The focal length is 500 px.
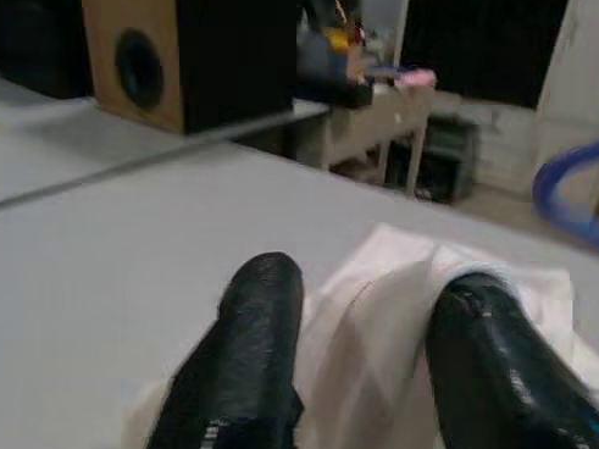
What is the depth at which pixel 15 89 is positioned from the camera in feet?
2.812

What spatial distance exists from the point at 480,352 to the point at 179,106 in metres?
0.673

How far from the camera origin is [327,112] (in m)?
0.932

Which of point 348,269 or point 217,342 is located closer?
point 217,342

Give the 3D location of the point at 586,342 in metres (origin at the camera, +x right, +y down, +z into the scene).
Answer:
(0.215, 0.088, 0.356)

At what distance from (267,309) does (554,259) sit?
467 millimetres

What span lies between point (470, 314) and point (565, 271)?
0.437 meters

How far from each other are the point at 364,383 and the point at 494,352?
34 millimetres

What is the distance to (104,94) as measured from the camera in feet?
2.594

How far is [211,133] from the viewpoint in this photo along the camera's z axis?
2.365 feet

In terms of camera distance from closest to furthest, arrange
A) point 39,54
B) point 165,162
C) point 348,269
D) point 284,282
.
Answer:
point 284,282, point 348,269, point 165,162, point 39,54

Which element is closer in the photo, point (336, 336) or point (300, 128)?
point (336, 336)

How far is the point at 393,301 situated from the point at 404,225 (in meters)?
0.423

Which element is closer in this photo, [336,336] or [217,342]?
[217,342]

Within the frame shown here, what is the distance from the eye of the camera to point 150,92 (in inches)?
28.32

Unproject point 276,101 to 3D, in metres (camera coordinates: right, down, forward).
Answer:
(-0.038, -0.203, 0.833)

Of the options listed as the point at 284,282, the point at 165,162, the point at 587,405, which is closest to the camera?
the point at 587,405

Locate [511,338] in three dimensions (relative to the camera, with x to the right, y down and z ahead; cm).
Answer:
(3.0, 1.6, 6.7)

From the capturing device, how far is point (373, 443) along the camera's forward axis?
94 millimetres

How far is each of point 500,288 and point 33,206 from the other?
0.494m

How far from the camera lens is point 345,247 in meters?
0.451

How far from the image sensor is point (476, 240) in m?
0.483

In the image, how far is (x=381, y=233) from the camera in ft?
1.565
